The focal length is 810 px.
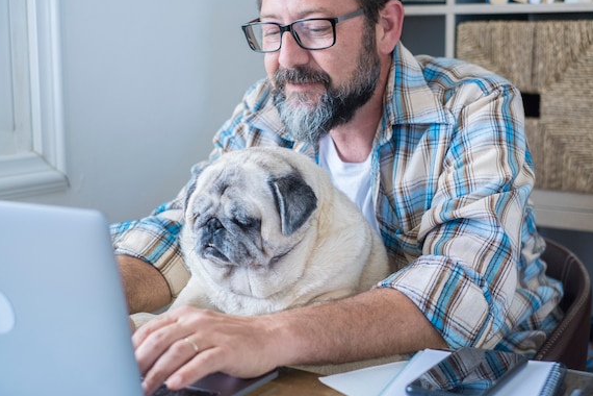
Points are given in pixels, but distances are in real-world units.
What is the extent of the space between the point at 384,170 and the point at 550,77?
89 centimetres

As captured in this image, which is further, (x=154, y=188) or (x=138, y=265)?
(x=154, y=188)

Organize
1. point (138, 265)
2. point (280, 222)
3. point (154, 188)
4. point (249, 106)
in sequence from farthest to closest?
point (154, 188), point (249, 106), point (138, 265), point (280, 222)

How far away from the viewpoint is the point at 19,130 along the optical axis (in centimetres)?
184

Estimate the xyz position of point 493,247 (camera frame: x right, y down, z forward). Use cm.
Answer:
(31, 8, 128)

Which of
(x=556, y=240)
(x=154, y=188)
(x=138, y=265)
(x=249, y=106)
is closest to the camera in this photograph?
(x=138, y=265)

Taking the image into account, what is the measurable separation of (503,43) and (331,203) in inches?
46.9

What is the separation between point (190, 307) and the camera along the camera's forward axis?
0.95 metres

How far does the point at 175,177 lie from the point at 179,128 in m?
0.13

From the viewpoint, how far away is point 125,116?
2.03 metres

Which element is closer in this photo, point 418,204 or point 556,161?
point 418,204

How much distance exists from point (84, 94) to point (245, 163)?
839mm

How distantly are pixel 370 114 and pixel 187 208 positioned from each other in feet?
1.67

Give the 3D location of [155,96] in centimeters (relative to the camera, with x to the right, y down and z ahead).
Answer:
(-37, -26, 213)

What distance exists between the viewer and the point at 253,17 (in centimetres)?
242

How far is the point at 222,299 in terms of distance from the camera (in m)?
1.25

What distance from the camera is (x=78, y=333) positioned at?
764mm

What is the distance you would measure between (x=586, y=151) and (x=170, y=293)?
50.2 inches

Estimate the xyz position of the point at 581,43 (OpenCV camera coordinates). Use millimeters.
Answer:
(752, -408, 2141)

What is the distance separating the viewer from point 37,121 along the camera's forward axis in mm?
1832

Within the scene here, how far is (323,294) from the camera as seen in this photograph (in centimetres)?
122

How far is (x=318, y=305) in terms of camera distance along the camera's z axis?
43.4 inches

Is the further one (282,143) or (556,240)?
(556,240)
